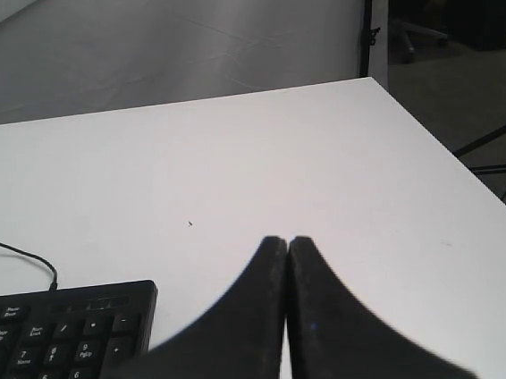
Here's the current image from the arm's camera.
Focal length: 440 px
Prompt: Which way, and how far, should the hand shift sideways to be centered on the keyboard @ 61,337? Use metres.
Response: 0.14 m left

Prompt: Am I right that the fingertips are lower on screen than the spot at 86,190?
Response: yes

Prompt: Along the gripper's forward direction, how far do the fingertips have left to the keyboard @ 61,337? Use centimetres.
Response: about 13 cm

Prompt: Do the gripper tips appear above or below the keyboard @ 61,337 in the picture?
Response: above

